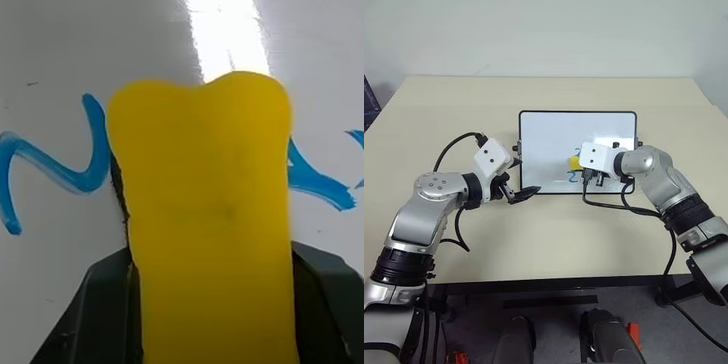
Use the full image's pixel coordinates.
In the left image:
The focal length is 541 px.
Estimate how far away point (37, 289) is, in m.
0.126
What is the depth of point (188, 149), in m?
0.089
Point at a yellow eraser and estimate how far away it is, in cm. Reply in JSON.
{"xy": [209, 315], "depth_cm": 8.2}
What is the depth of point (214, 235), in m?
0.085
